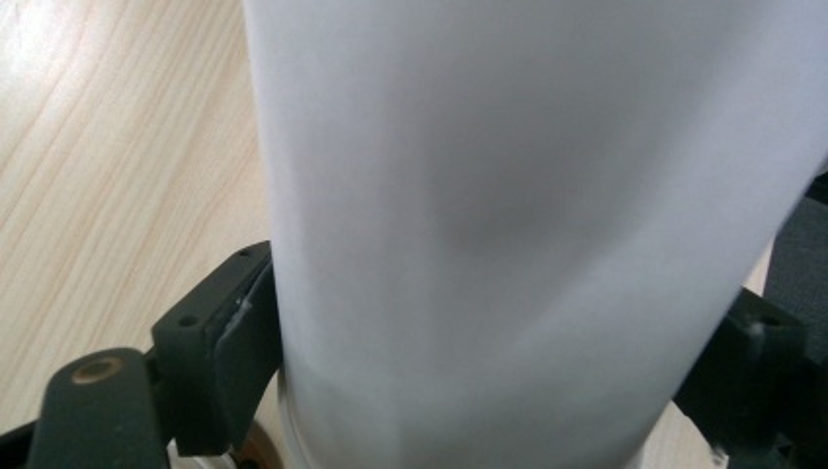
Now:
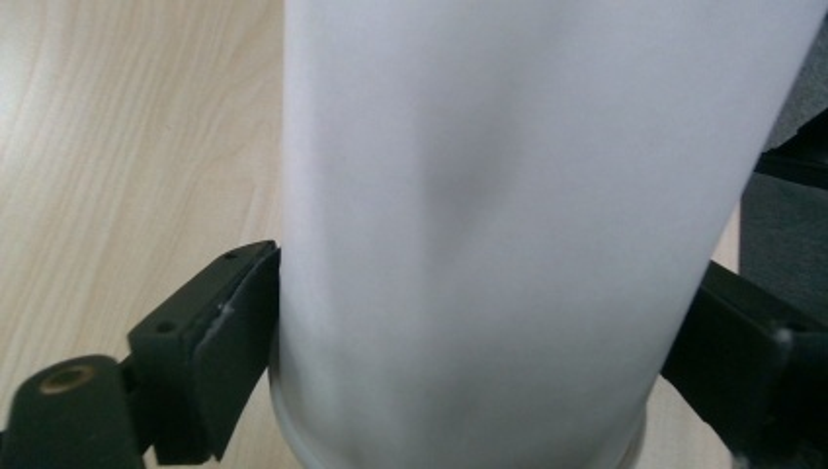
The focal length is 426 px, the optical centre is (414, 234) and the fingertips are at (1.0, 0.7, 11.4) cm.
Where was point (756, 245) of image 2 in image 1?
[785, 260]
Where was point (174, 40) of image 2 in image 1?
out of view
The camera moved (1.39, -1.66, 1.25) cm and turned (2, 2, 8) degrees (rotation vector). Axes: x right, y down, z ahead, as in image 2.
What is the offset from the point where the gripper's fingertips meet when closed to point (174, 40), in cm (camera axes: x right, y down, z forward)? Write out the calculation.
Match in image 1: out of view, so can't triangulate
Depth by eye: about 21.6 cm
Right of the camera: about -12.3 cm
Down from the camera: about -10.0 cm
From the fingertips = (right, down, depth) - fingertips = (-12.3, -10.0, 21.6) - (1.0, 0.7, 11.4) = (-13.3, -10.7, 10.2) cm
Between the fingers? no
